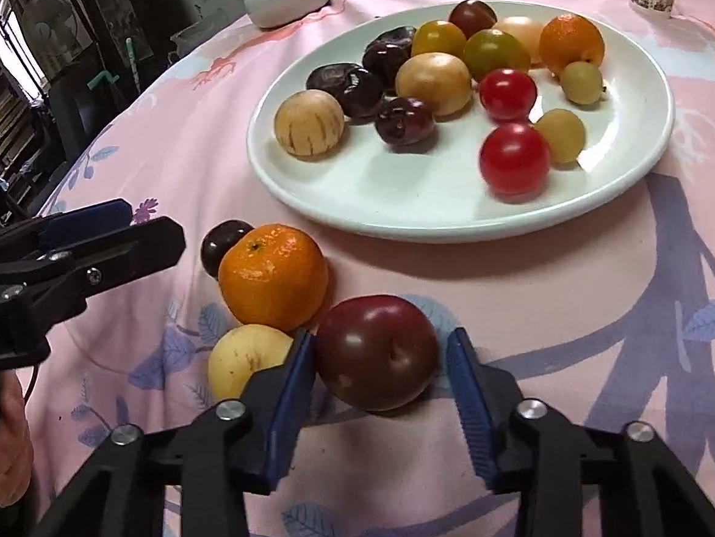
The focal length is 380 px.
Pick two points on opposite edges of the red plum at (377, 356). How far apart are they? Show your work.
True size ≈ 3.9 cm
Endpoints: (377, 294), (377, 413)
Size in the image = 413 − 294 = 119 px
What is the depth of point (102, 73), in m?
1.30
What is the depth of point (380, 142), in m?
0.21
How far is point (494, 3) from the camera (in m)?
0.26
